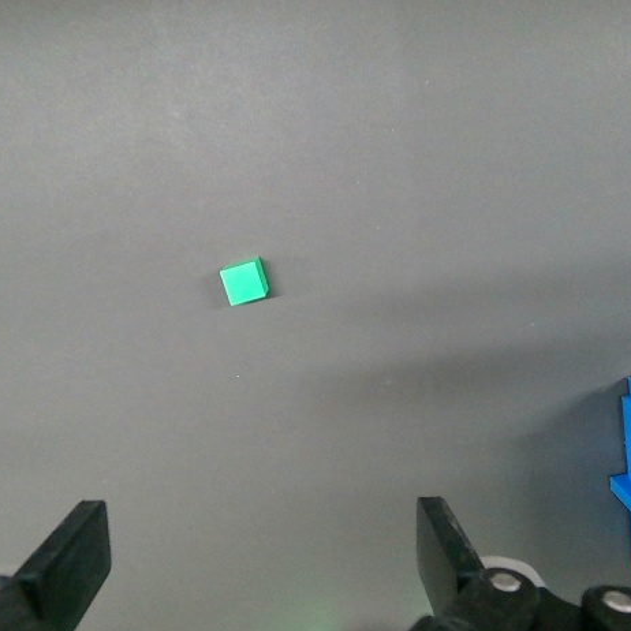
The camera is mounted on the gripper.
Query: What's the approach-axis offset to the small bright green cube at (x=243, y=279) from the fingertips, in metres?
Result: 0.371 metres.
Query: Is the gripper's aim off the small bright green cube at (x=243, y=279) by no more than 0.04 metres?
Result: No.
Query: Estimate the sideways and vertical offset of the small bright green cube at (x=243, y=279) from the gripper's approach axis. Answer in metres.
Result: Left: 0.044 metres; up: 0.084 metres.
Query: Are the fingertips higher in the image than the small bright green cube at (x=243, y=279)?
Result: No.
